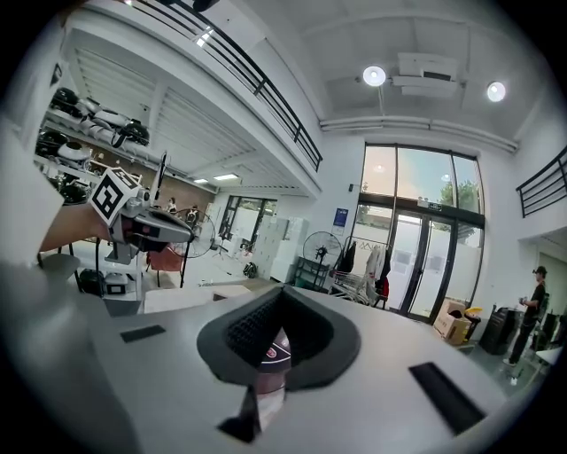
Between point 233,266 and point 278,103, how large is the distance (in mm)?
4430

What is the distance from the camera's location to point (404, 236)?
2546 mm

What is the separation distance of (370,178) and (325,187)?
4.250ft

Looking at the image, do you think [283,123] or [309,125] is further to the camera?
[309,125]

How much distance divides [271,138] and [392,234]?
3322 mm

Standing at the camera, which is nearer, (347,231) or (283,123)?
(283,123)

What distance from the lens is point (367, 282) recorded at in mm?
2080

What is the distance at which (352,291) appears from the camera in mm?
2313

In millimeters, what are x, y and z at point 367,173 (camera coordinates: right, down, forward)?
(2331, -1403, 3302)

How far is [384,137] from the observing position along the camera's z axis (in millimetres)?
2979

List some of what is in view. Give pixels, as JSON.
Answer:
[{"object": "maroon cooker", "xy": [276, 353]}]

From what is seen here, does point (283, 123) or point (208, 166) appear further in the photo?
point (208, 166)

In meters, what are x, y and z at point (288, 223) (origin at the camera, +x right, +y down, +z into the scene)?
(0.109, 0.018, 3.606)

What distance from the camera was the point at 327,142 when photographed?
3916mm

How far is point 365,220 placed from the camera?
312.1cm

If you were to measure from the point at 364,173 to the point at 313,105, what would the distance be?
8.254ft

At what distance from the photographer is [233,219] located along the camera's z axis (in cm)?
552.6

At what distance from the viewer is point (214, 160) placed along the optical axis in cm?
338.2
